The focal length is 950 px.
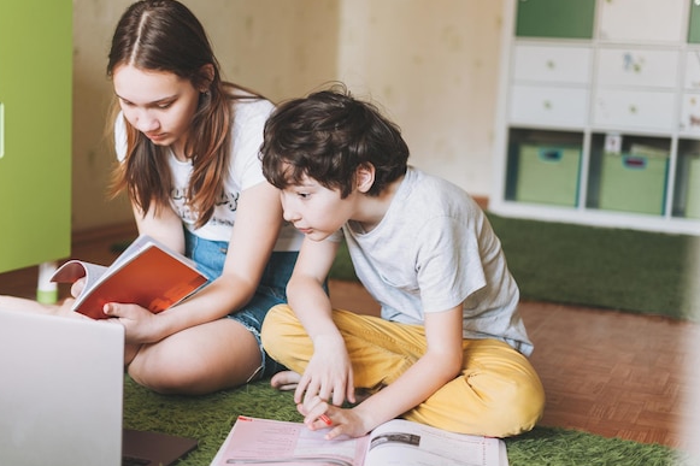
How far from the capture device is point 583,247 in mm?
3377

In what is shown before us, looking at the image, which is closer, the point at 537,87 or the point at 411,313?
the point at 411,313

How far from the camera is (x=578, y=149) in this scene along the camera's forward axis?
158 inches

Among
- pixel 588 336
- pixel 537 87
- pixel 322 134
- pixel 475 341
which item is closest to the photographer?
pixel 322 134

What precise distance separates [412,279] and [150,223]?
53cm

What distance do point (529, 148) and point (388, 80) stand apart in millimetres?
888

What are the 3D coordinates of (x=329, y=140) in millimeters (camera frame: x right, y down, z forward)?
(-30, -134, 1376)

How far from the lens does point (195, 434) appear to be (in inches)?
58.2

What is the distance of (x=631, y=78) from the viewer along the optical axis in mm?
3881

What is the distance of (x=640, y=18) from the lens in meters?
3.82

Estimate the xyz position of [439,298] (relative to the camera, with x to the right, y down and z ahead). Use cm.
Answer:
(13, 10, 140)

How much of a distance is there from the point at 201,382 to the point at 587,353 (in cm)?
94

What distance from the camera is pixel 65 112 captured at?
225 cm

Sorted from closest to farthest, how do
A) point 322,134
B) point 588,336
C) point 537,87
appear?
point 322,134
point 588,336
point 537,87

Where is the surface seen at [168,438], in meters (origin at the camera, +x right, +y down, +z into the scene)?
(-0.27, 0.31, 1.42)

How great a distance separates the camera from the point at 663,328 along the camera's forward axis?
2383 mm

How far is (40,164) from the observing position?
86.4 inches

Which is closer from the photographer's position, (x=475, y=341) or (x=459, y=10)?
(x=475, y=341)

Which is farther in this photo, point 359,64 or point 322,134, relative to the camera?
point 359,64

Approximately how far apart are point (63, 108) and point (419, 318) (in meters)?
1.08

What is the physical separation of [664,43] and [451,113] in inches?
43.5

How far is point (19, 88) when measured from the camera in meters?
2.11

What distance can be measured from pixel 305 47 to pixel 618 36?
1411mm
